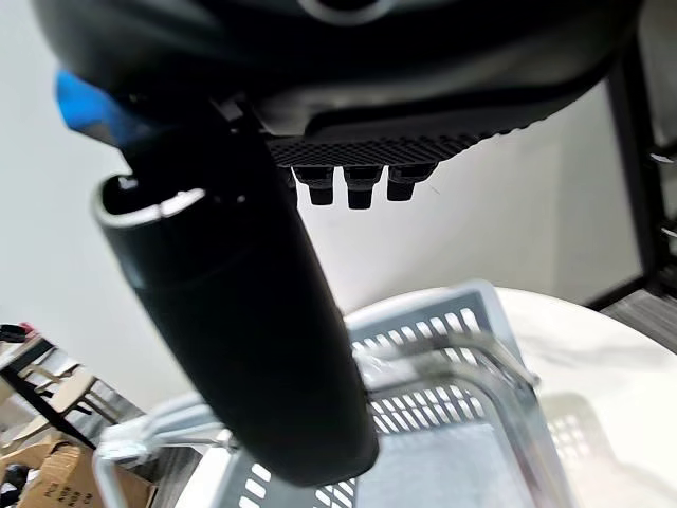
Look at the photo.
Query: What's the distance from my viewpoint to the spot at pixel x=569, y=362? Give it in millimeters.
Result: Looking through the camera, the spot at pixel x=569, y=362 is about 408 millimeters away.
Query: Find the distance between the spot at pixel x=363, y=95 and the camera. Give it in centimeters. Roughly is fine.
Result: The camera sees the spot at pixel x=363, y=95 at a depth of 5 centimeters.
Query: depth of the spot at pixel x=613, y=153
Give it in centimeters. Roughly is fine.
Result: The camera sees the spot at pixel x=613, y=153 at a depth of 66 centimeters.
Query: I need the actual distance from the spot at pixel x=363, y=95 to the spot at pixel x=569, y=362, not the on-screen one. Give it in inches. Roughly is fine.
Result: Between the spot at pixel x=363, y=95 and the spot at pixel x=569, y=362, the distance is 19 inches.
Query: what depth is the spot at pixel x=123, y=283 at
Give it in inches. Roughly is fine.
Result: The spot at pixel x=123, y=283 sits 26 inches from the camera.
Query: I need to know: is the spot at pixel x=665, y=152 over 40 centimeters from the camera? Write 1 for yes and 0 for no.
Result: 1
